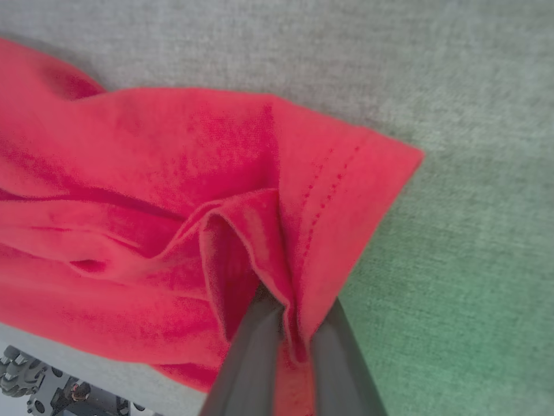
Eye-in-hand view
Q1. distance from camera to pixel <418, 271>? Answer in a sentence.
A1. It's about 82 mm away.

Q2. distance from camera to the garment at <153, 190>? Answer in a sentence.
A2. It's about 97 mm away.

Q3. distance from camera to pixel <511, 279>? Answer in a sentence.
A3. It's about 75 mm away.

